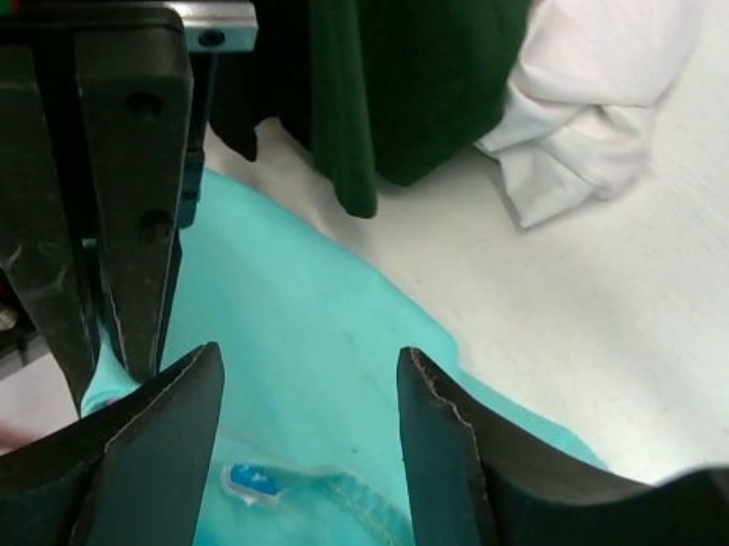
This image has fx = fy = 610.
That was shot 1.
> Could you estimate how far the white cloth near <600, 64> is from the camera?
approx. 0.41 meters
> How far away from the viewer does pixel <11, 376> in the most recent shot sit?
approx. 0.47 meters
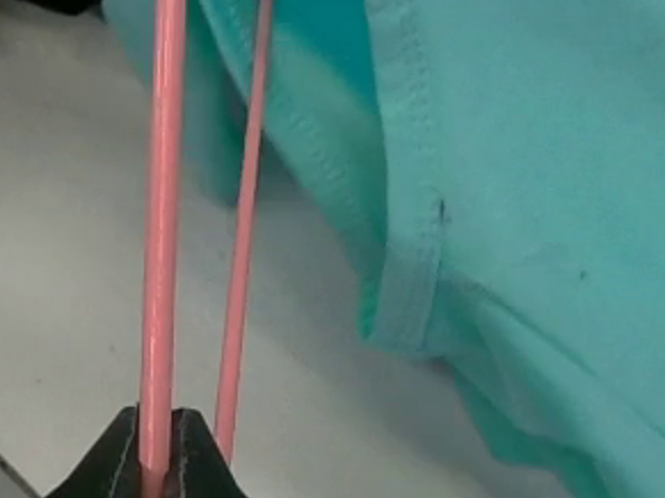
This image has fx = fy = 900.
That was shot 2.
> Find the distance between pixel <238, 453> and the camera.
approx. 0.36 meters
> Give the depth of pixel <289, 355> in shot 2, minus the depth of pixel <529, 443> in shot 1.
0.29 meters
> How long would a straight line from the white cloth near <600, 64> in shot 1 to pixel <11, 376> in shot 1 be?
approx. 0.49 meters
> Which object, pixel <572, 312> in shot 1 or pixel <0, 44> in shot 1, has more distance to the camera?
pixel <572, 312> in shot 1
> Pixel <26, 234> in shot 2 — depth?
approx. 0.44 meters
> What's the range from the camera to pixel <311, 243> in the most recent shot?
approx. 0.40 meters
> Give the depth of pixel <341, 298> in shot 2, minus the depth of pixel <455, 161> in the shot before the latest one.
-0.10 meters
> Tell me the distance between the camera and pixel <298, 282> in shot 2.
approx. 0.39 meters
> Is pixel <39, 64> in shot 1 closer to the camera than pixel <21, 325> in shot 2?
yes
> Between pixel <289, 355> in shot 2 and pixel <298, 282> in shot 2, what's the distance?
approx. 0.03 meters
